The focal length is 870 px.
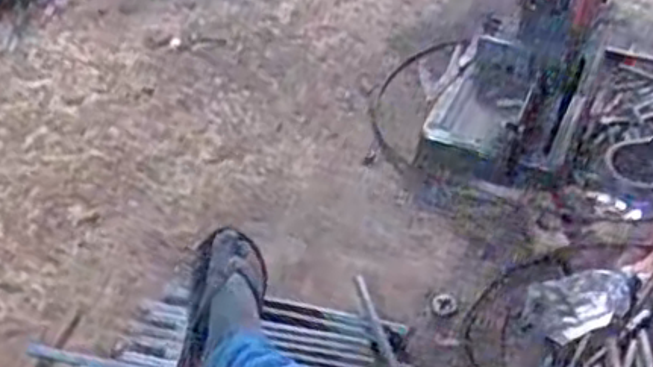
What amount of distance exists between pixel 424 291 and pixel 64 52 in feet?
3.07

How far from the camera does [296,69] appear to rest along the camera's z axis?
1746 mm

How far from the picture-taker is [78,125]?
1.61 meters

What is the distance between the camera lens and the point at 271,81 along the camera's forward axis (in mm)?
1717

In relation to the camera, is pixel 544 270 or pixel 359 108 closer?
pixel 544 270

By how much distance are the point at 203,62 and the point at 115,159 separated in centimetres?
31.6

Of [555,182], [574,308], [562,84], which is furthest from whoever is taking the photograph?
[562,84]

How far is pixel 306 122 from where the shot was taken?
5.328 ft

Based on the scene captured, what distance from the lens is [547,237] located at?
51.75 inches

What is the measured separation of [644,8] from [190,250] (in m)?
1.15

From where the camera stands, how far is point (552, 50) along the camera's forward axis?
1.56 meters

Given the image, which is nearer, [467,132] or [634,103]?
[467,132]

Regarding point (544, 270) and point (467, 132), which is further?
point (467, 132)

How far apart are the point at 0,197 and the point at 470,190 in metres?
0.76

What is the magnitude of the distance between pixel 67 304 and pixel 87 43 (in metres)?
0.71

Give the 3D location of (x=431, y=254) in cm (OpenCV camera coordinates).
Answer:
(16.2, 10.9, 133.7)

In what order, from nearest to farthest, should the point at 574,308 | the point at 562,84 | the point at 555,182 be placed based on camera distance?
the point at 574,308
the point at 555,182
the point at 562,84

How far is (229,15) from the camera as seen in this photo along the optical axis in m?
1.93

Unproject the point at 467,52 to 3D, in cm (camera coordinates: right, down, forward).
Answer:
(26.3, -24.2, 162.3)

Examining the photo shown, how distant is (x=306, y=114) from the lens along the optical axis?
5.400 feet

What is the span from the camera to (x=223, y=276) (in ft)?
3.73

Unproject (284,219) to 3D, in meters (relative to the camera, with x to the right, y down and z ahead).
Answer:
(-0.065, 0.058, 1.403)

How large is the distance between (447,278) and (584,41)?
0.60m
